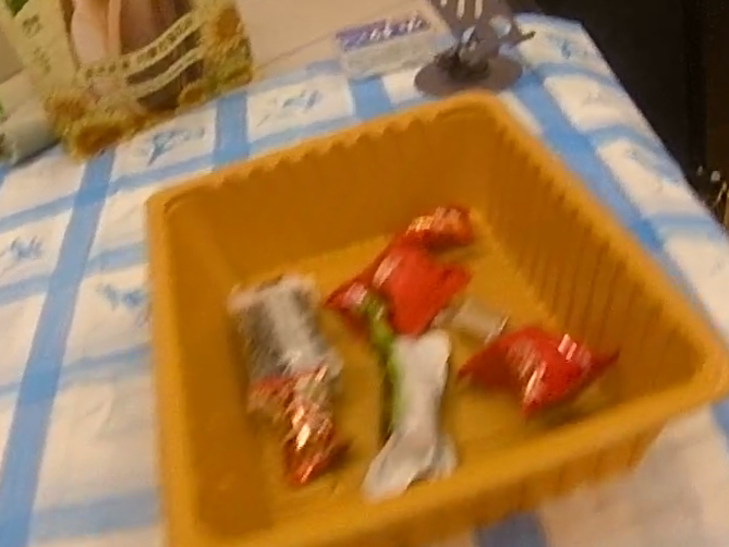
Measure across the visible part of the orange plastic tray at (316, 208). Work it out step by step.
Actual span: about 21.7 cm
Opposite edges: (159, 412), (643, 251)
Apparent span = sqrt((643 - 159)^2 + (412 - 251)^2) = 510 px
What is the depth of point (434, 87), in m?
0.626
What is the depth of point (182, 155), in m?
0.650
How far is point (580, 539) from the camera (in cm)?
31.8
